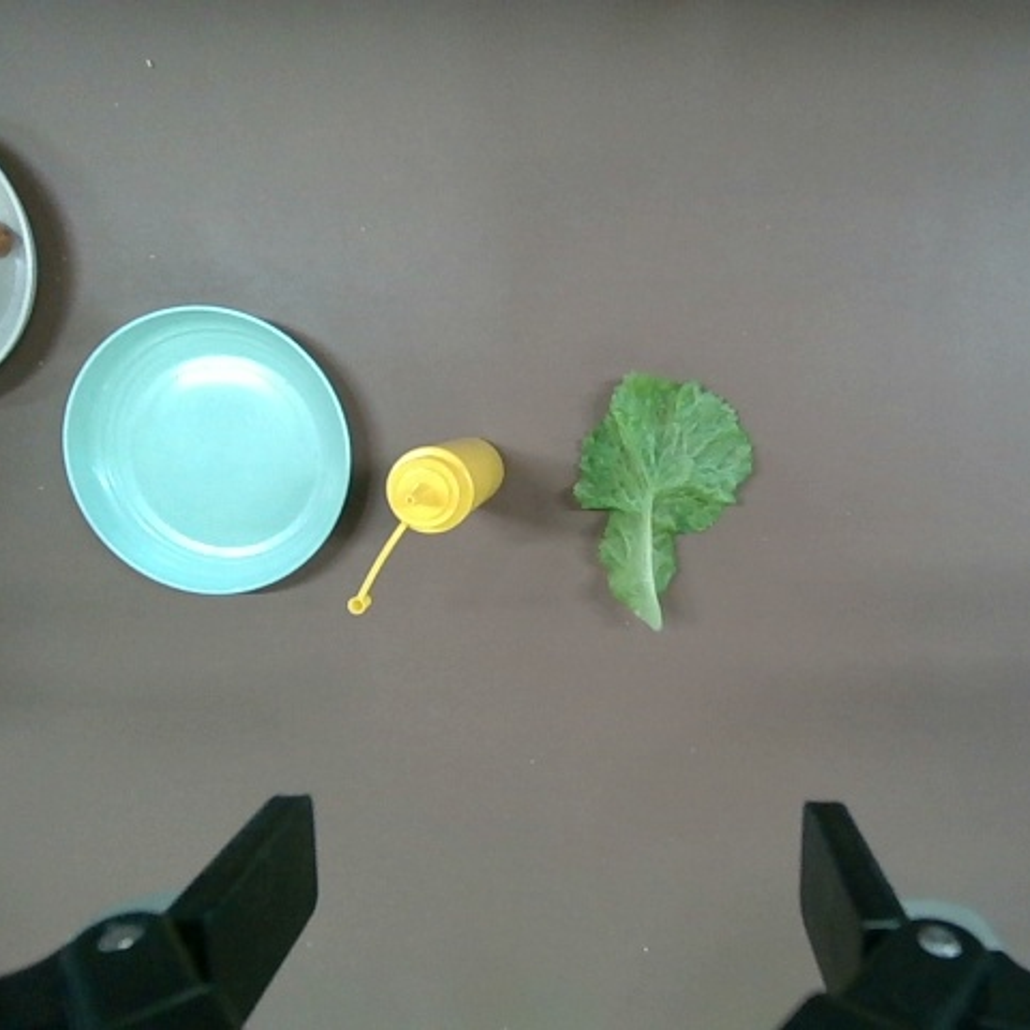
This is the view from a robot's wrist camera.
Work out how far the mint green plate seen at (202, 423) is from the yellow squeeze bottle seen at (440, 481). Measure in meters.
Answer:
It comes to 0.247 m.
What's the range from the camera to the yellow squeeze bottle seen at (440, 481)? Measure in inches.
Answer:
Approximately 17.4 in.
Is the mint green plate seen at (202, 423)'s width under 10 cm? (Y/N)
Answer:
N
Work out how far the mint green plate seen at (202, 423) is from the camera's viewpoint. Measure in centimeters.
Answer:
58.2 cm from the camera.
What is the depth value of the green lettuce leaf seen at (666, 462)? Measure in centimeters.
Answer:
About 57.3 cm.
